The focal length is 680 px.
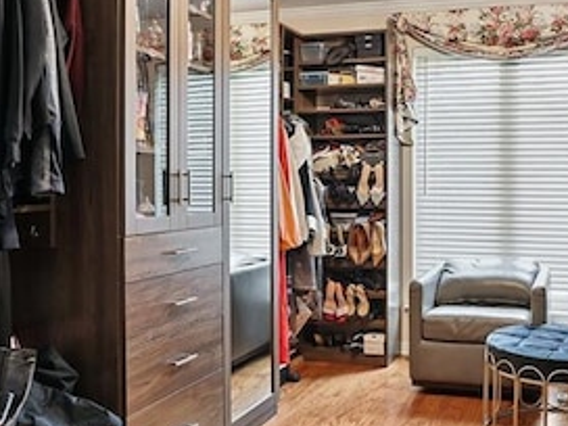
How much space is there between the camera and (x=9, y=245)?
1.99m

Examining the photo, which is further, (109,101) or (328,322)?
(328,322)

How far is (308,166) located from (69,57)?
6.26 ft

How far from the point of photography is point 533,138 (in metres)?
4.16

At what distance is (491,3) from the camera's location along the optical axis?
419 centimetres

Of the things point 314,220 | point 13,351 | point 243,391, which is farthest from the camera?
point 314,220

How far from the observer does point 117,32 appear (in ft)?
7.52

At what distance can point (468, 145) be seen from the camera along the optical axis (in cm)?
435

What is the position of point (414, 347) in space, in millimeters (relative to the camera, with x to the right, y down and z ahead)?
(709, 723, 3607)

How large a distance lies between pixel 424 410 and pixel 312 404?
1.95 ft

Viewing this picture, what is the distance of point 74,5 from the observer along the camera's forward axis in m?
2.32

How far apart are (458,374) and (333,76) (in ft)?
6.74

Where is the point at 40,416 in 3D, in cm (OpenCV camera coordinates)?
(-67, 58, 209)

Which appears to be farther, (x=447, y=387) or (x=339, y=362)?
(x=339, y=362)

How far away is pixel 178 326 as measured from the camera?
262 cm

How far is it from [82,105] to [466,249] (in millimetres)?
2828

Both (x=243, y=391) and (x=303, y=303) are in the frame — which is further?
(x=303, y=303)

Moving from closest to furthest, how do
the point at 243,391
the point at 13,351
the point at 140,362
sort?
1. the point at 13,351
2. the point at 140,362
3. the point at 243,391

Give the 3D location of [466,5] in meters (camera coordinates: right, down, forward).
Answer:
(1.19, -1.35, 4.25)

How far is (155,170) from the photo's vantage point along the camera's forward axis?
252 cm

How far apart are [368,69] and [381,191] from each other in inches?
31.0

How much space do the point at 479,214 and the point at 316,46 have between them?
154 cm

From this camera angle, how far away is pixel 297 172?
154 inches
